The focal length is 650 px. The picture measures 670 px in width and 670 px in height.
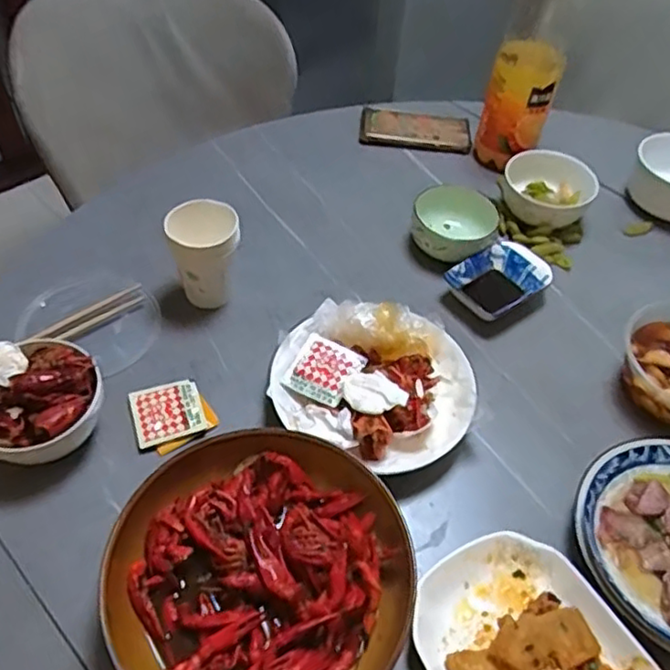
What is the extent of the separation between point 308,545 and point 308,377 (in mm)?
178

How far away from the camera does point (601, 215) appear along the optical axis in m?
0.911

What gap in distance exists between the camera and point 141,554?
20.27 inches

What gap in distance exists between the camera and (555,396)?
0.699m

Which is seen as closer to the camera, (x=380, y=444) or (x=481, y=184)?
(x=380, y=444)

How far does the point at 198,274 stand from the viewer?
69.0 cm

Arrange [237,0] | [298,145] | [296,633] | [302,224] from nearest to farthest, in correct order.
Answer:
[296,633] < [302,224] < [298,145] < [237,0]

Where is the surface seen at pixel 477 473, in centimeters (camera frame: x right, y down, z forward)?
(13.7, 13.3, 62.3)

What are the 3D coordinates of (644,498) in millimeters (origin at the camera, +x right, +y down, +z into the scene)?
(280, 148, 586)

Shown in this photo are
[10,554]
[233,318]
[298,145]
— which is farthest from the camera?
[298,145]

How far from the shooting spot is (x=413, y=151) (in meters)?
0.959

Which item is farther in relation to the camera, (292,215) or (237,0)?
(237,0)

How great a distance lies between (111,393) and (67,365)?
0.070m

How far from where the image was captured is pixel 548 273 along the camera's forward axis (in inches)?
30.15

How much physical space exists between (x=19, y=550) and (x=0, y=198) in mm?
1965

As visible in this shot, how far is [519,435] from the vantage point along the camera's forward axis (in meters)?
0.643

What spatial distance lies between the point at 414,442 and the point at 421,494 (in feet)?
0.164

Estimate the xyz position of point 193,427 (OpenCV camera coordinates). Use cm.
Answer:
(-13.6, 9.0, 62.8)

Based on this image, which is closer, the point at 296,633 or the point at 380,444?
the point at 296,633

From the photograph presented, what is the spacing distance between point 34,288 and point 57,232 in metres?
0.100

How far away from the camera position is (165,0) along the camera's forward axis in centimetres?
126.8

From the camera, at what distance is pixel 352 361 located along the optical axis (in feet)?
2.145

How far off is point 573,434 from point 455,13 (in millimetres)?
1383
